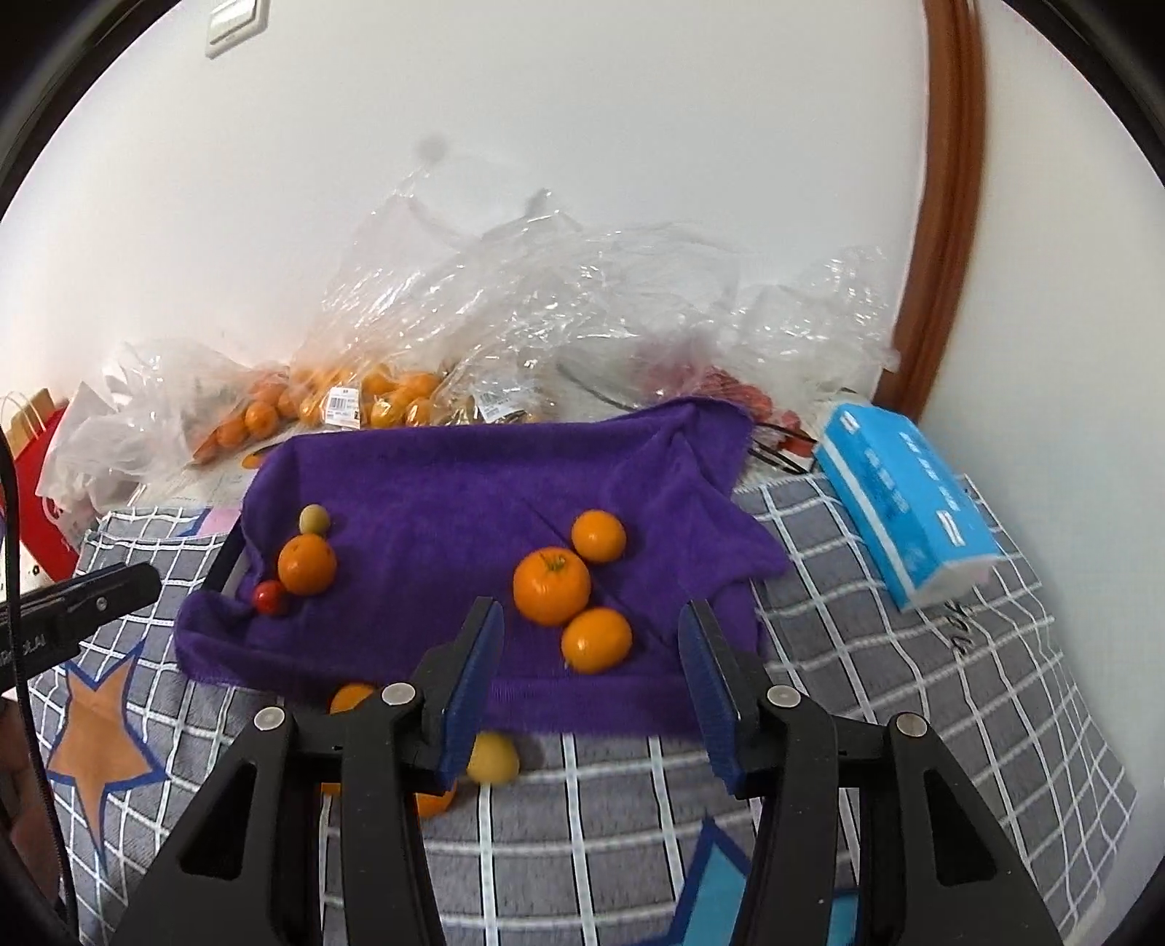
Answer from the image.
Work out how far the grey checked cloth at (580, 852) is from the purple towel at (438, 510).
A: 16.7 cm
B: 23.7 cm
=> B
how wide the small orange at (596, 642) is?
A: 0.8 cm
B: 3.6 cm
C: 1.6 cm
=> B
